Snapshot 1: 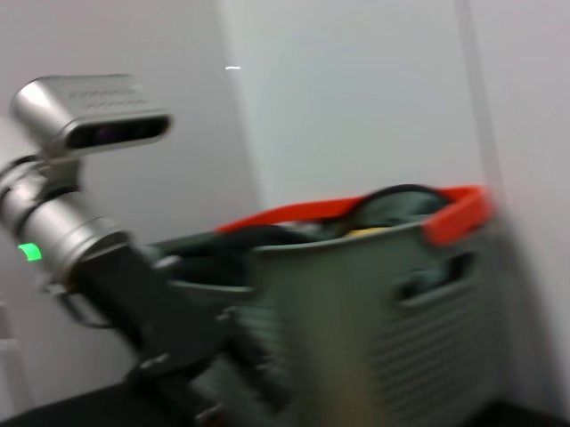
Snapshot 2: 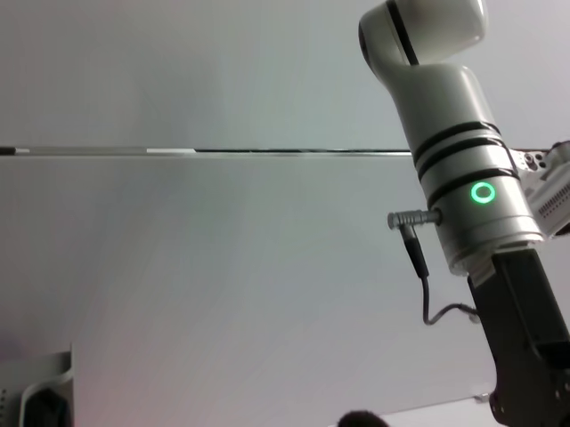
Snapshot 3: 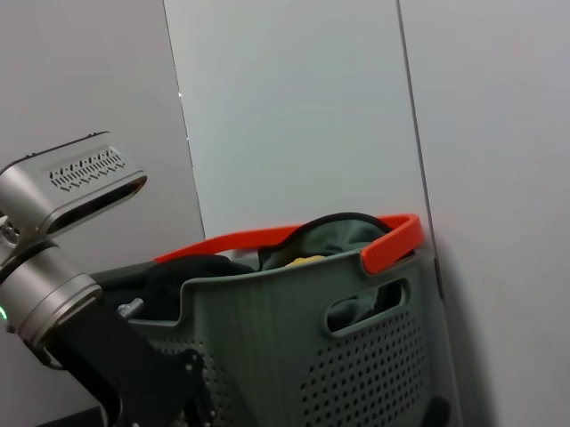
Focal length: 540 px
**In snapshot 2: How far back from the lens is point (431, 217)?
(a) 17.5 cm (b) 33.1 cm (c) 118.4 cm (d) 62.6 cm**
(b)

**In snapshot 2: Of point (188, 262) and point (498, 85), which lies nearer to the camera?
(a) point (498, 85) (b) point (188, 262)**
(b)

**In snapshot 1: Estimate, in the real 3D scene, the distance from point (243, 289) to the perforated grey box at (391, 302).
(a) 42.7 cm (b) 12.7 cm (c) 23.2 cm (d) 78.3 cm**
(b)

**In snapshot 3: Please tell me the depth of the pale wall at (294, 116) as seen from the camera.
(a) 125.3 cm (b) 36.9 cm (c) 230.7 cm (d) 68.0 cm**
(d)

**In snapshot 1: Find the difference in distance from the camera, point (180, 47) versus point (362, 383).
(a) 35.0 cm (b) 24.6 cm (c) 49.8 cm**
(a)

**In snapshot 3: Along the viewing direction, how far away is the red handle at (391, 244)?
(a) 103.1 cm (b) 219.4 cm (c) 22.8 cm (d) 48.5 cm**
(d)

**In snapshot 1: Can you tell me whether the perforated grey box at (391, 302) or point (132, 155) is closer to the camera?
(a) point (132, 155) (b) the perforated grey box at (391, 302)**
(b)

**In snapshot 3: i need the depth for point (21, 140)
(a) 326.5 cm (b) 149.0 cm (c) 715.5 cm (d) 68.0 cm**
(d)

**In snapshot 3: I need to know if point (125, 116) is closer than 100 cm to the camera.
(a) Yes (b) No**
(a)

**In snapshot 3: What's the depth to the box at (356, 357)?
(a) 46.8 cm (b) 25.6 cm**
(a)

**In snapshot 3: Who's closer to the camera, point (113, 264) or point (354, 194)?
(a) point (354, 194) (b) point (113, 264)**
(a)

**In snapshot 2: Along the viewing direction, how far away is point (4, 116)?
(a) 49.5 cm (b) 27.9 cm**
(a)

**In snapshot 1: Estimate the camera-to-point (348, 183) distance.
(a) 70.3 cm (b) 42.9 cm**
(a)

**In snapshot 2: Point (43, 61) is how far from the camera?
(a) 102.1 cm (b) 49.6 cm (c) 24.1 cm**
(b)

